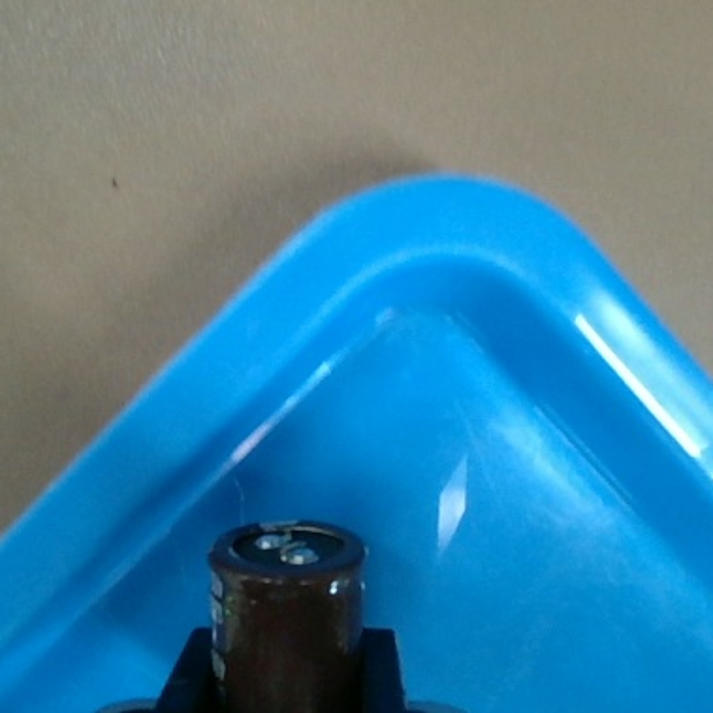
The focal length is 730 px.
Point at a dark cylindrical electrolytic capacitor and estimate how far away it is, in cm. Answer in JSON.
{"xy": [290, 640], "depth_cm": 12.9}
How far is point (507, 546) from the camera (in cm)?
16.5
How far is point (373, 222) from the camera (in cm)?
11.9
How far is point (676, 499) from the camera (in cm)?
14.9
